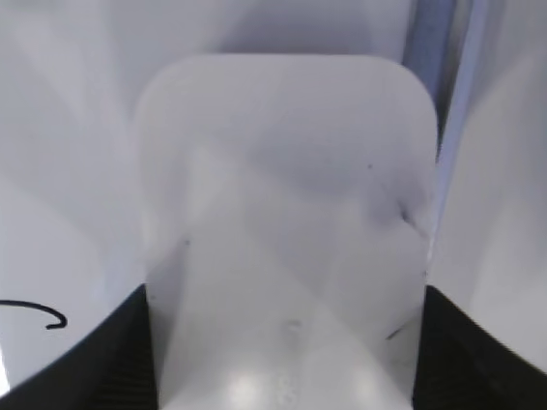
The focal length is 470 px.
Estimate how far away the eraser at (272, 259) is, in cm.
10.0
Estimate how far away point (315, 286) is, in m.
0.10
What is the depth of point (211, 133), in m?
0.09
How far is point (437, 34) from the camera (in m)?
0.11
